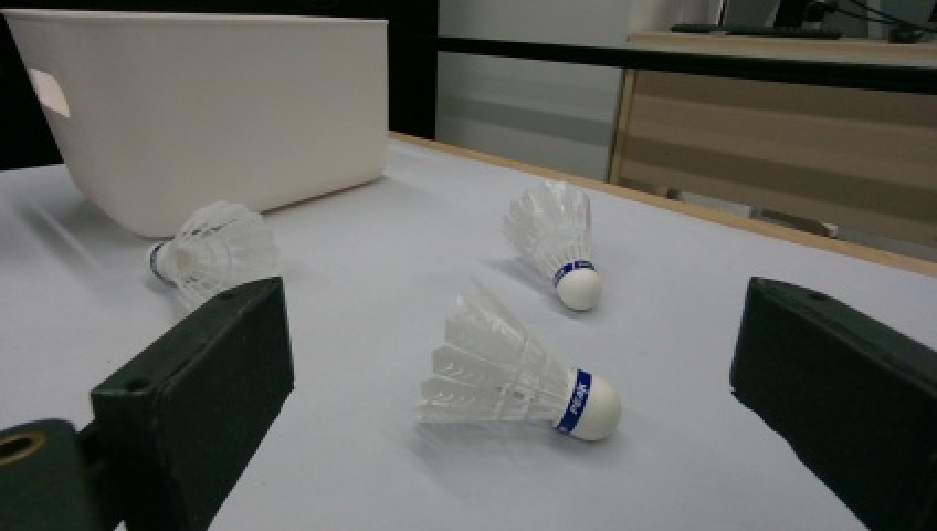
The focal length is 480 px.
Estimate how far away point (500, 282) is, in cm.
31.3
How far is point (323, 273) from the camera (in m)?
0.32
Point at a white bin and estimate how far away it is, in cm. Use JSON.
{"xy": [208, 107], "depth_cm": 33.3}
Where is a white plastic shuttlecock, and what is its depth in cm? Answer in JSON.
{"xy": [549, 220], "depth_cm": 30.0}
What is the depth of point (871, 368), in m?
0.07
